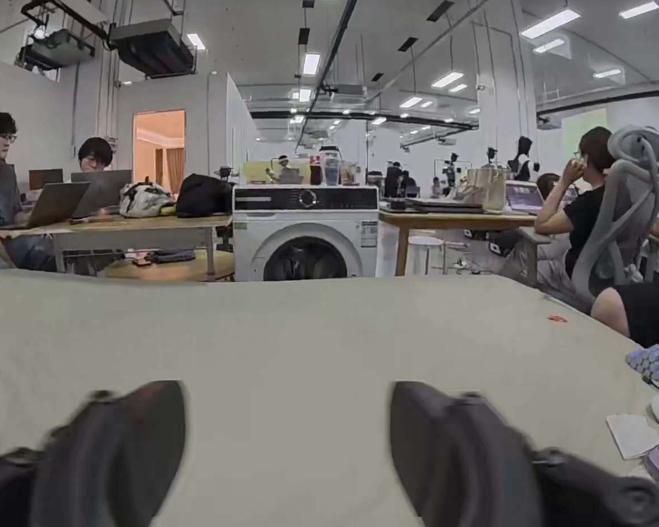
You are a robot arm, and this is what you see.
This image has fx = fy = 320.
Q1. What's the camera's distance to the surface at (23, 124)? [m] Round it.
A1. It's roughly 3.08 metres from the lens.

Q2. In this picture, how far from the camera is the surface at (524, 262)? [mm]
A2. About 1352 millimetres.

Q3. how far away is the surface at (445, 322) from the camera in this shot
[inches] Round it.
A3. Maybe 26 inches.

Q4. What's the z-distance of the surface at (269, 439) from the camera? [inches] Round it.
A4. 13 inches, roughly.

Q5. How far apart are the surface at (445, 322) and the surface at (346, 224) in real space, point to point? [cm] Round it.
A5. Around 68 centimetres.

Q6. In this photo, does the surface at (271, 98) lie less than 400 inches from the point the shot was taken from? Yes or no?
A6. Yes

